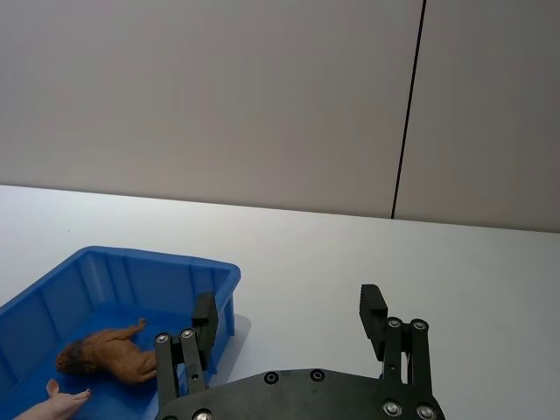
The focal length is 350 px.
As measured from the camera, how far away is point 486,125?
48.7cm

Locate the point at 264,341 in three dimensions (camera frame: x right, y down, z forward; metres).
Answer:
(-0.014, 0.132, 0.345)

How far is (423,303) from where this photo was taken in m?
0.396

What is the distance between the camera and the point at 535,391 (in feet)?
0.970

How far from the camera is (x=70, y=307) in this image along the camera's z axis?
346 mm

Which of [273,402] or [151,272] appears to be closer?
[273,402]

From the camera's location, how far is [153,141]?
2.002 ft

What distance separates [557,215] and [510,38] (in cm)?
27.6

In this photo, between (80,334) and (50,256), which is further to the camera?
(50,256)

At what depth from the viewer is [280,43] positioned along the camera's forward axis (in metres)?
0.498

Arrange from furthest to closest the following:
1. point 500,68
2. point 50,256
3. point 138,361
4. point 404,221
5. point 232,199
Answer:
1. point 232,199
2. point 404,221
3. point 50,256
4. point 500,68
5. point 138,361

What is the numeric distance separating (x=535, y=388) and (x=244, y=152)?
0.476 m

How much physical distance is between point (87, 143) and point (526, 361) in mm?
723

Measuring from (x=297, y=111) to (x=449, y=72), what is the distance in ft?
0.719

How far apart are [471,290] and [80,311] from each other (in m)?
0.444

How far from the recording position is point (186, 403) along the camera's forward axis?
11.1 cm

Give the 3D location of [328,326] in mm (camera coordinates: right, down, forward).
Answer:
(53, 123, 364)

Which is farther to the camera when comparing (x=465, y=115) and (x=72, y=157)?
(x=72, y=157)

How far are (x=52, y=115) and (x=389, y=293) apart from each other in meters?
0.649

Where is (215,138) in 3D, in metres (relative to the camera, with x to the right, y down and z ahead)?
(-0.107, -0.122, 0.585)

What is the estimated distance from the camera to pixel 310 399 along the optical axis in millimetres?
109

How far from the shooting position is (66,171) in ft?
2.228

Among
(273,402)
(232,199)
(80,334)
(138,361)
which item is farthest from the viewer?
(232,199)
